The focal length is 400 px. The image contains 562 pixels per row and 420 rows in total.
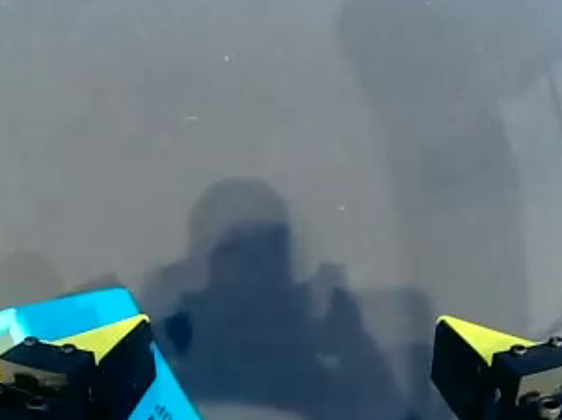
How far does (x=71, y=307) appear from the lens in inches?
6.51

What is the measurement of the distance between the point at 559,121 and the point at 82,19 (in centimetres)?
46.3

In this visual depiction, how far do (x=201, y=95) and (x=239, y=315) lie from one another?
0.167 meters

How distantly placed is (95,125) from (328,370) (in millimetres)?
260

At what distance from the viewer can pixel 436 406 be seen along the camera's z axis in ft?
0.903

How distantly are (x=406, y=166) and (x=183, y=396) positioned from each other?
9.57 inches

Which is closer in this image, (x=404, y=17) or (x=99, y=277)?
(x=99, y=277)

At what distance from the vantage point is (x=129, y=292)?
272 mm

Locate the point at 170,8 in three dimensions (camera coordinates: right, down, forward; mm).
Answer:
(-98, -172, 298)

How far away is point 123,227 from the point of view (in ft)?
0.911

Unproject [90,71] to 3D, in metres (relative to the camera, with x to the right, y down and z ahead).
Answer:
(-0.162, -0.113, 0.289)

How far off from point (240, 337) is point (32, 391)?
216 mm

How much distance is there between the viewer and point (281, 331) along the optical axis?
0.276 metres

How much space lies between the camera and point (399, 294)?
11.15 inches

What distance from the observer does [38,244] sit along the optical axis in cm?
27.2

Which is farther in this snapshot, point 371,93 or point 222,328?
point 371,93

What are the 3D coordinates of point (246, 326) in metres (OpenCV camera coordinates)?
(-0.025, 0.084, 0.275)

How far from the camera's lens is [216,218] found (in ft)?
0.927

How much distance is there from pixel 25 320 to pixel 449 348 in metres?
0.159

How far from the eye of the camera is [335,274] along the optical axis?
0.283m
